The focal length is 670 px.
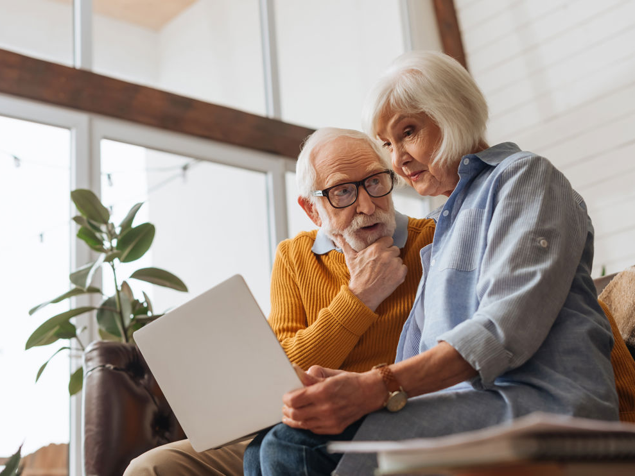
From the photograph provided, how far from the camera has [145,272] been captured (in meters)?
2.40

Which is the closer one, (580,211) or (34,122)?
(580,211)

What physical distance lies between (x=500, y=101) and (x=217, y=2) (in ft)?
6.17

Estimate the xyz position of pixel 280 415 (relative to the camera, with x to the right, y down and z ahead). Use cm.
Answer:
(-6, 28, 107)

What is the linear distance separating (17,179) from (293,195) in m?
1.48

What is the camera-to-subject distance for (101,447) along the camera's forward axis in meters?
1.77

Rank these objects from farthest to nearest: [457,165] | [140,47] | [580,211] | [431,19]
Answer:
[431,19]
[140,47]
[457,165]
[580,211]

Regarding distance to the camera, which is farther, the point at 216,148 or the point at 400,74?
the point at 216,148

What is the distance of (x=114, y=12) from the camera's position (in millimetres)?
3400

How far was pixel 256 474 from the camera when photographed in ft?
3.64

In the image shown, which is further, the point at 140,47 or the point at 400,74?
the point at 140,47

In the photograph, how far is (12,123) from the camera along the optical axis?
2.90 metres

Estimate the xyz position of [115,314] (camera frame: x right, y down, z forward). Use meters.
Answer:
(-0.70, 0.27, 2.31)

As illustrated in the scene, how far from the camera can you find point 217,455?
1.55 m

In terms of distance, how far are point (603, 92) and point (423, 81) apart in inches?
111

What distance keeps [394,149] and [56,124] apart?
206 cm

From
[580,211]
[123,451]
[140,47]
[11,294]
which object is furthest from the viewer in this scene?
[140,47]

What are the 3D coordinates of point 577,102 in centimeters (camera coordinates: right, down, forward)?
(151, -78, 390)

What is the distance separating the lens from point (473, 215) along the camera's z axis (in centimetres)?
117

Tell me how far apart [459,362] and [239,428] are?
0.41 m

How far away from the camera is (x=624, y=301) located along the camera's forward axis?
1.52 m

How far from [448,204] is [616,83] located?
2.92 meters

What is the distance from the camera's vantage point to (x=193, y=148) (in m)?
3.46
